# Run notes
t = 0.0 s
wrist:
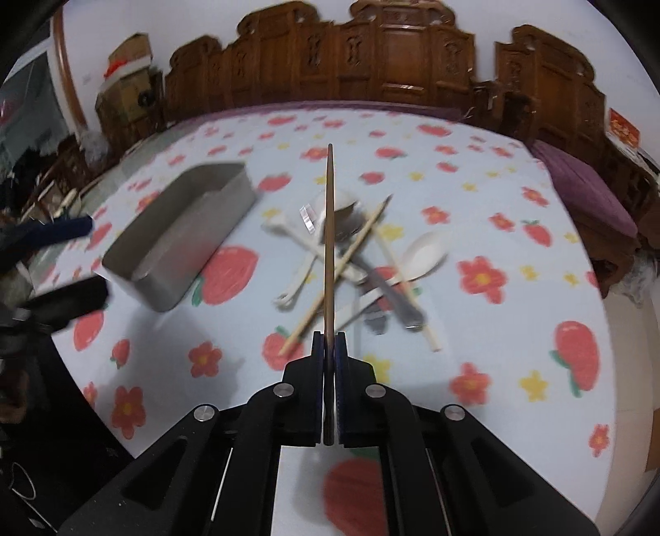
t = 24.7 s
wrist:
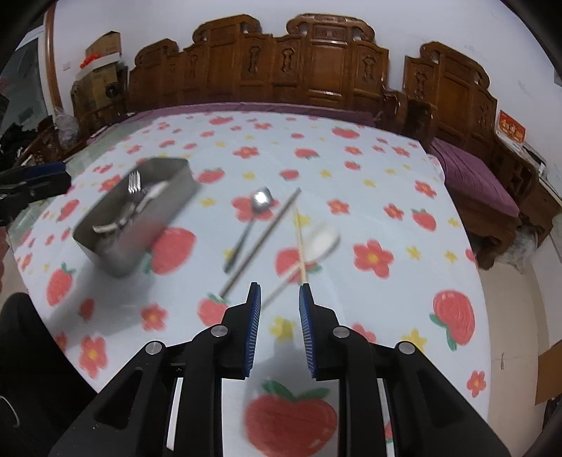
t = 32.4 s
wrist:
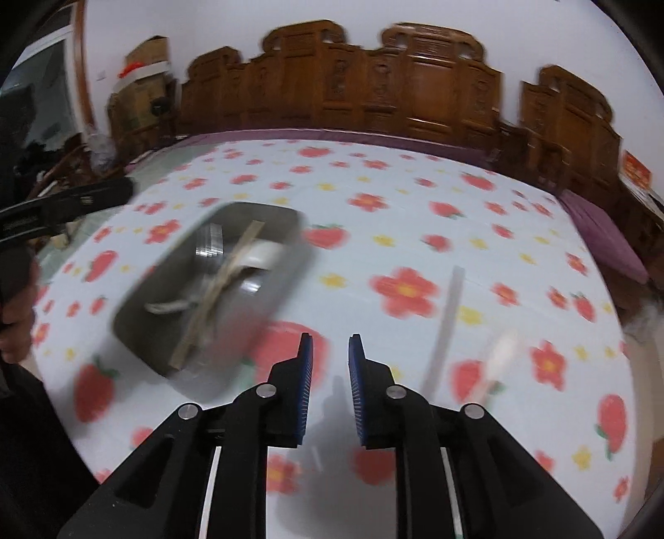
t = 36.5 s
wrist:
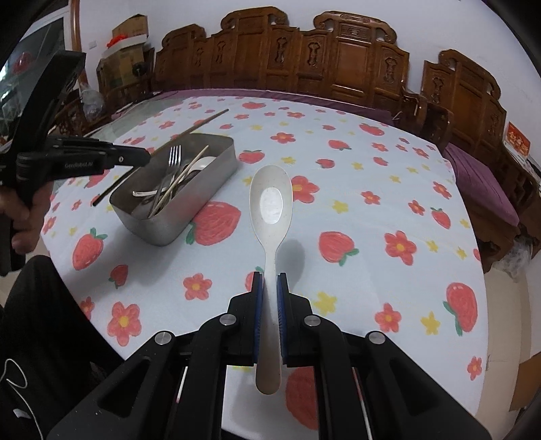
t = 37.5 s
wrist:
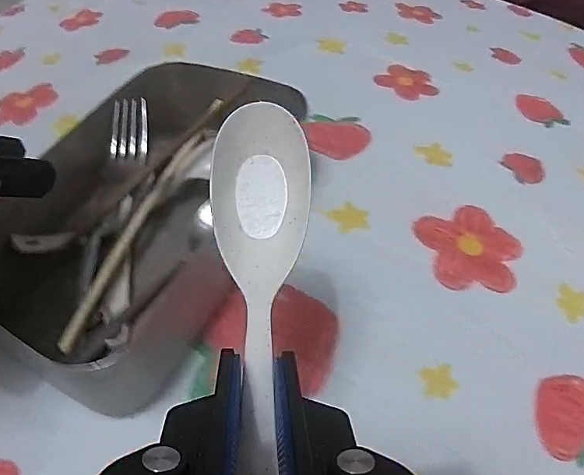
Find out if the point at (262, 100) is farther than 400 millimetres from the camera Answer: no
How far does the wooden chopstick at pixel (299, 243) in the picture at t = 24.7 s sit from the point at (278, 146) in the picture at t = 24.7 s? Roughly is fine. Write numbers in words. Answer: two hundred seventy-eight millimetres
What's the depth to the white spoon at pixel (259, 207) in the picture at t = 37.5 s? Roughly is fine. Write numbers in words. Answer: one hundred fifty-two millimetres
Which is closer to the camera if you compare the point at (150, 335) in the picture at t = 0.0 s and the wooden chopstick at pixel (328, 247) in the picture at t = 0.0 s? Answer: the wooden chopstick at pixel (328, 247) in the picture at t = 0.0 s
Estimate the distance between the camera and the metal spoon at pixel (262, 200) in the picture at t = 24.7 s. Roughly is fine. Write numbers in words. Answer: two hundred ninety-eight millimetres
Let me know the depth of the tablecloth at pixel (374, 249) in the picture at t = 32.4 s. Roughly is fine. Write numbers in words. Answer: three hundred one millimetres
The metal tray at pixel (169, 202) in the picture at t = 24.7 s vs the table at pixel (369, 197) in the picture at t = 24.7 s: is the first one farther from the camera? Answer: no
